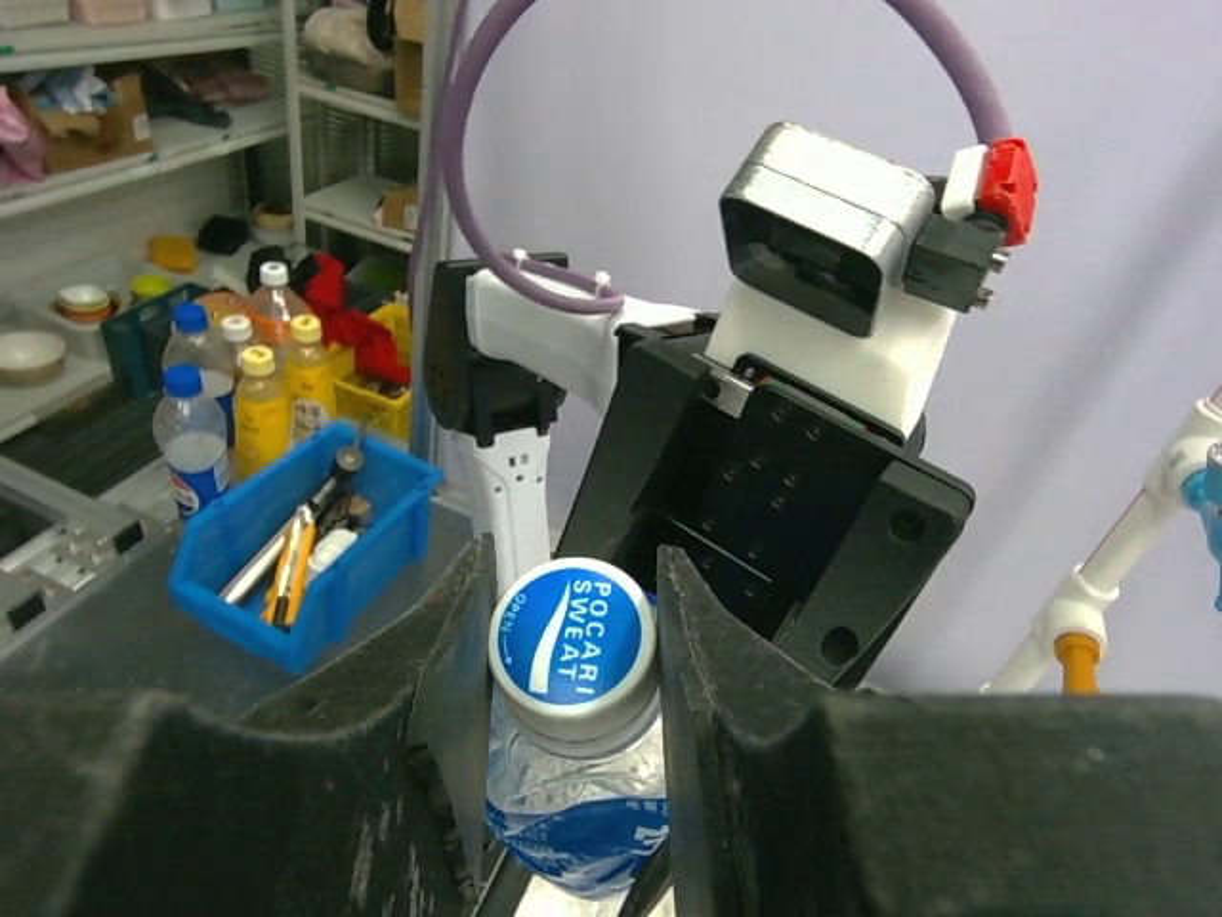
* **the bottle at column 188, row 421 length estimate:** 137 millimeters.
